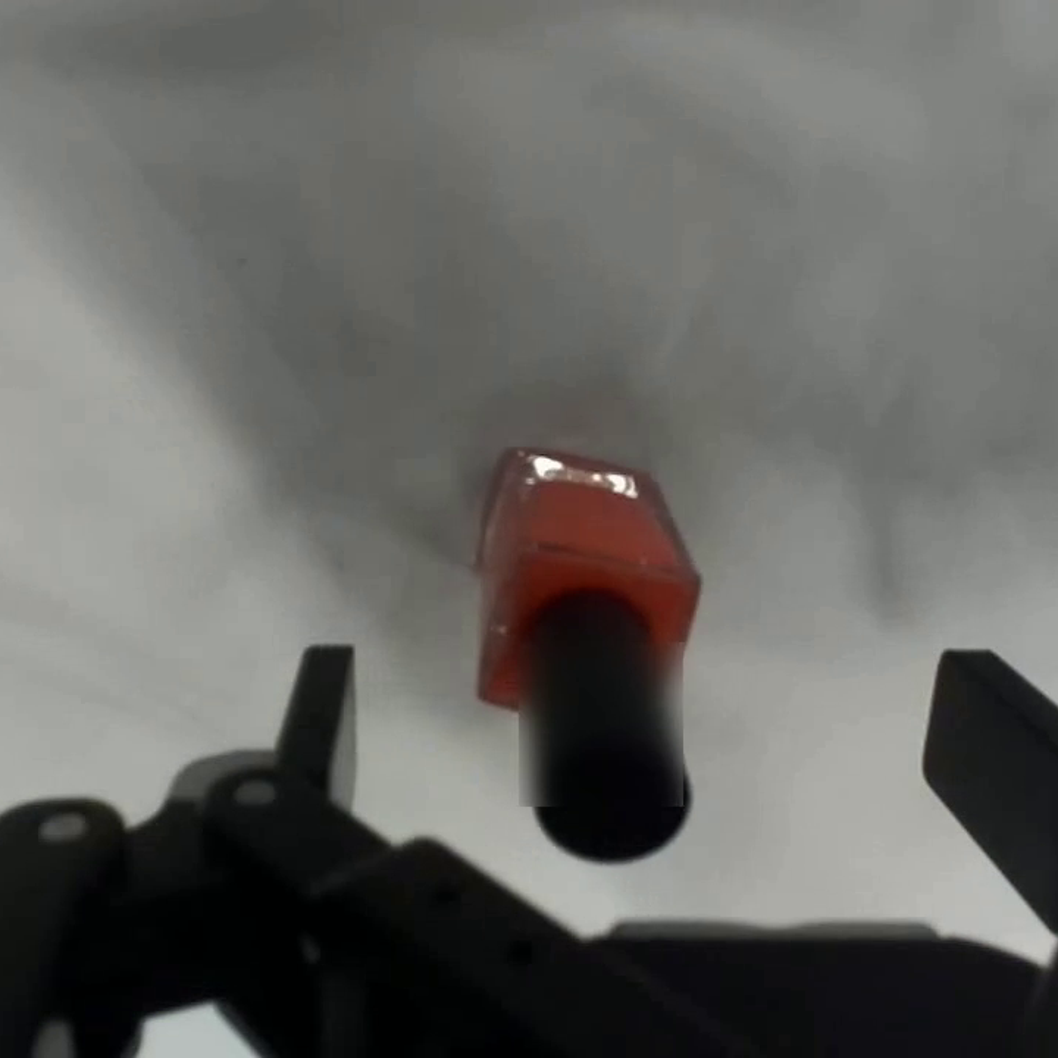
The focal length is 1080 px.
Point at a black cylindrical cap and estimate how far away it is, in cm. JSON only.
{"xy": [610, 788], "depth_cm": 11.8}
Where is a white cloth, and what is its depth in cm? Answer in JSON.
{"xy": [49, 310], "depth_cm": 17.7}
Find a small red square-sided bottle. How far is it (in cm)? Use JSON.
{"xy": [578, 534], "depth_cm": 15.1}
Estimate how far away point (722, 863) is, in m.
0.22
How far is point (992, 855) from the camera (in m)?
0.14
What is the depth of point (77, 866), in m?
0.10
